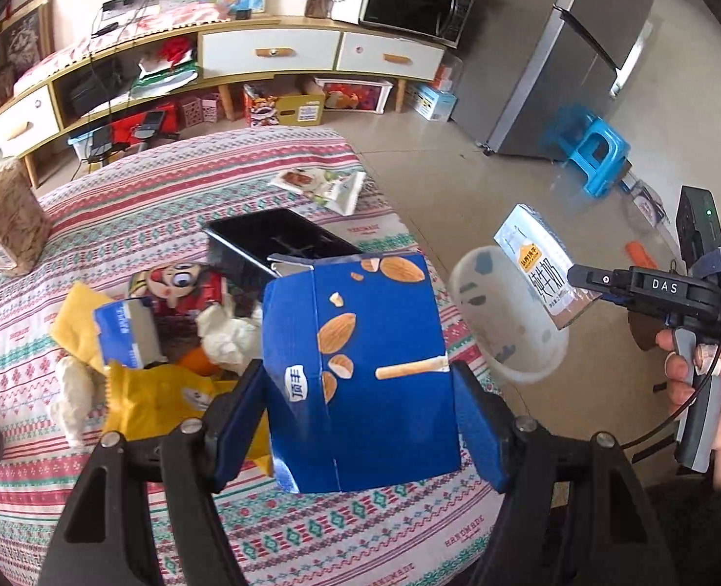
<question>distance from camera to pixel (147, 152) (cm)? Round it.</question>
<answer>32 centimeters.</answer>
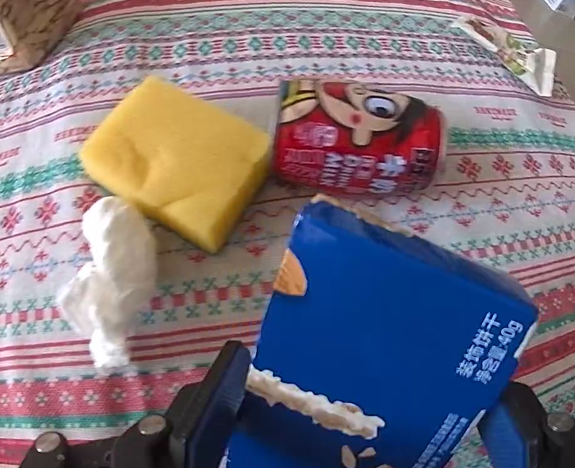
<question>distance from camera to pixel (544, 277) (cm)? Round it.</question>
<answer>19 centimeters.</answer>
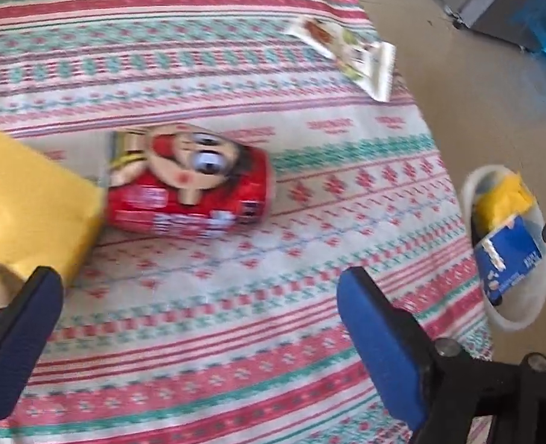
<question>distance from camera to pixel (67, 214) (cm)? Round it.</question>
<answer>16 centimeters.</answer>
